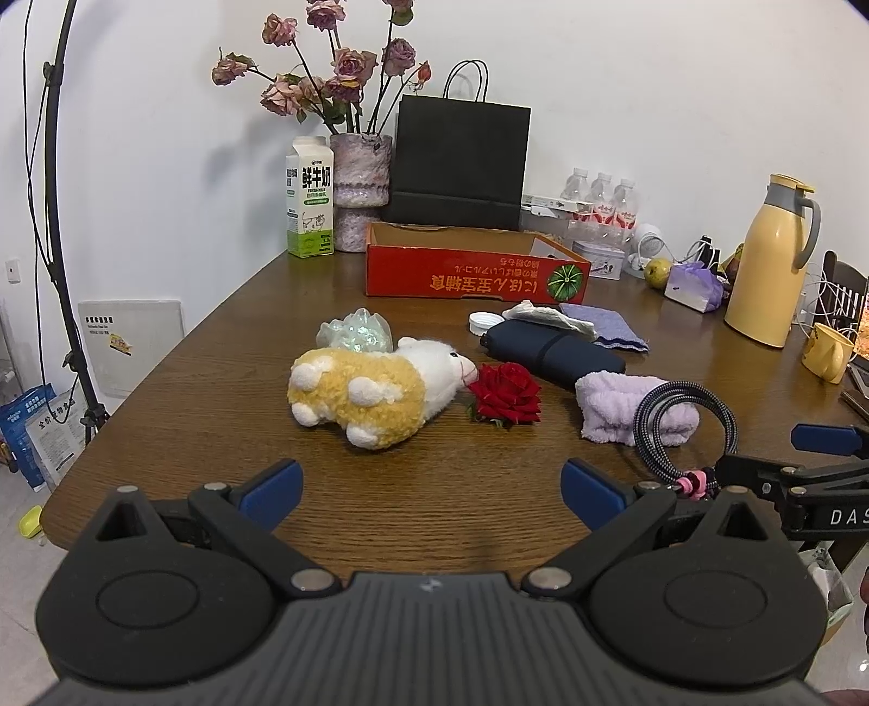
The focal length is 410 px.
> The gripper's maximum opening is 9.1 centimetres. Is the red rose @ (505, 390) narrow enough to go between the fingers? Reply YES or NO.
YES.
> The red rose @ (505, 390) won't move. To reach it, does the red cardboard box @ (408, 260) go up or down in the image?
Down.
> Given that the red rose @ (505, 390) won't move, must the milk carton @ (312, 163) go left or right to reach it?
Right.
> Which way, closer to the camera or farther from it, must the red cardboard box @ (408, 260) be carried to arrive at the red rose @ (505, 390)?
Closer.
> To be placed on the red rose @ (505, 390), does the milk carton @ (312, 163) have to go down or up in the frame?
Down.
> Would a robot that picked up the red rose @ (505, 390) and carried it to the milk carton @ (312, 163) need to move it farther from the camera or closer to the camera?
Farther.
